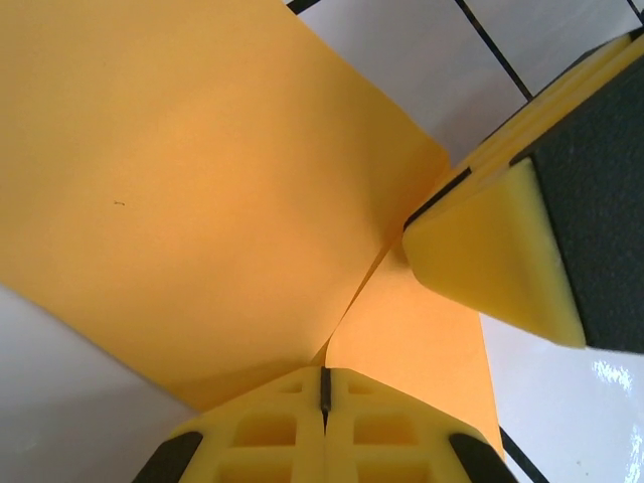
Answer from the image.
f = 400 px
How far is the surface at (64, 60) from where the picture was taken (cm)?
8.6 cm
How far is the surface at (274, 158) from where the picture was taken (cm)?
10.2 cm
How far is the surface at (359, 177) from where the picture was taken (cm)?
11.1 cm
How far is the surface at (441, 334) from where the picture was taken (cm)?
11.3 cm
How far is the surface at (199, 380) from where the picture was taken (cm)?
8.6 cm
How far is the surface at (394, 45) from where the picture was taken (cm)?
12.4 cm
